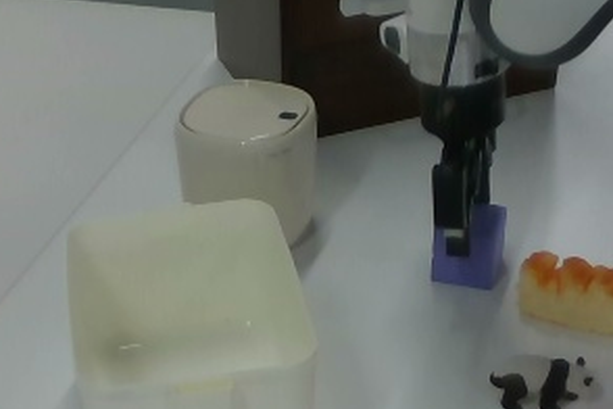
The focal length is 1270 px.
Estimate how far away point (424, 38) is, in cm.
106.1
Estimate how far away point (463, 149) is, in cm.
111.4
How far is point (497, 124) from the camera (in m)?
1.110
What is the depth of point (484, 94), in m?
1.086
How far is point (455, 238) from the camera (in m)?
1.149
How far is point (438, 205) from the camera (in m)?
1.115
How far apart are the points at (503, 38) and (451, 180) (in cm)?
18.2
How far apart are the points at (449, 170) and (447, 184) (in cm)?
1.3
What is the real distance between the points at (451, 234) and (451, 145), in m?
0.084
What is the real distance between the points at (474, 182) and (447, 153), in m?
0.038
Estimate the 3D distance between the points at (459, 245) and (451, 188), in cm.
6.8
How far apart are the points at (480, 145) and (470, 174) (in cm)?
3.7
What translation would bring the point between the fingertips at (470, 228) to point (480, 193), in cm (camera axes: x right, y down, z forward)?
1.5, -3.6, 2.4
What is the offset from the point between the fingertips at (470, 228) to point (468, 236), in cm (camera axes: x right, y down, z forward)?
-1.3, 1.1, -5.3
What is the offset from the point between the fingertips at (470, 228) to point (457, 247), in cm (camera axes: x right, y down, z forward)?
-2.2, 2.0, -5.1
